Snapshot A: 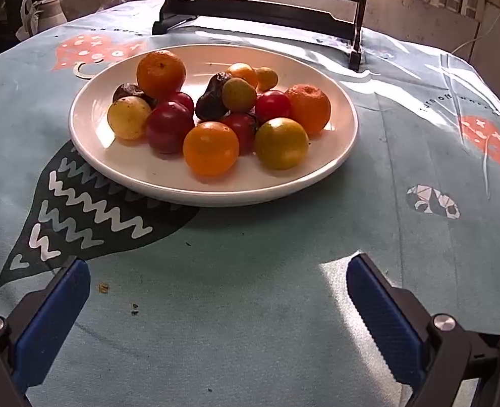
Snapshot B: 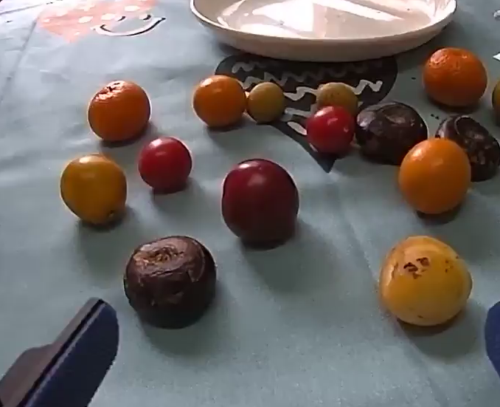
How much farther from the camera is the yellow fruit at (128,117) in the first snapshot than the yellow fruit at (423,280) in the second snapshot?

6.1 centimeters

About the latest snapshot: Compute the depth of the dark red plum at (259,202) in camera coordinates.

20.9 centimeters

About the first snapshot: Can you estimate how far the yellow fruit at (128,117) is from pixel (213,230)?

11.2 centimeters

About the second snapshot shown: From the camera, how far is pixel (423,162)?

20.9 centimeters

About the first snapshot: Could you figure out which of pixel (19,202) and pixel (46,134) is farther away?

pixel (46,134)

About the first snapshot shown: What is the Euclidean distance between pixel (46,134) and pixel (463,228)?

37.8 centimeters

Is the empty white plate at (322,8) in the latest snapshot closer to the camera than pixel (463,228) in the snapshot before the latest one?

no

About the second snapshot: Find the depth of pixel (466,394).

14.2 centimeters

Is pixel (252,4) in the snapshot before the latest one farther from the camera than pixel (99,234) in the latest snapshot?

yes

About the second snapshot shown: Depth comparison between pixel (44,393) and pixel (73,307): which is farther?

pixel (73,307)

